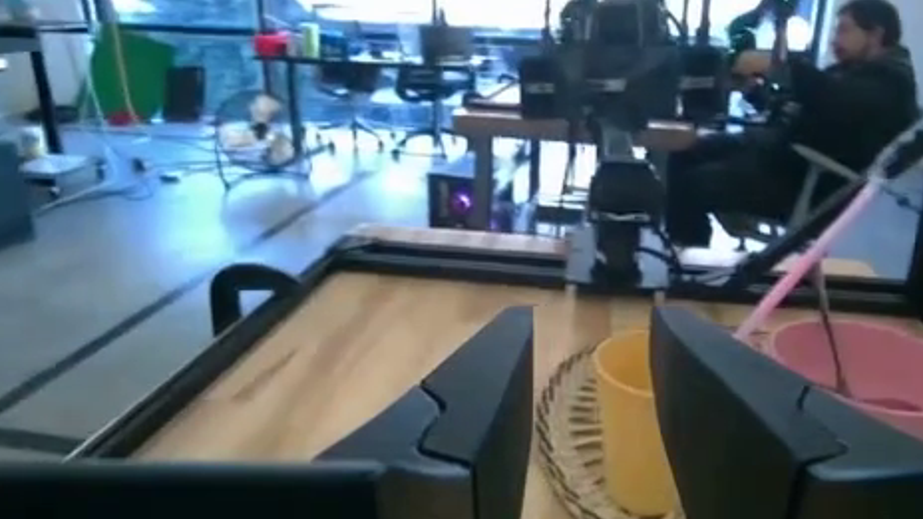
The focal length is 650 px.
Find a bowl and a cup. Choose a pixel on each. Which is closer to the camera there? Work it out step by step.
Bowl: at (876, 366), depth ≈ 55.9 cm
Cup: at (631, 428), depth ≈ 41.2 cm
Depths: 41.2 < 55.9
Closer: cup
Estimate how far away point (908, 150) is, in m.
0.710
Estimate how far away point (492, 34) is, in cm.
409.3
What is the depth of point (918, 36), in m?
3.585
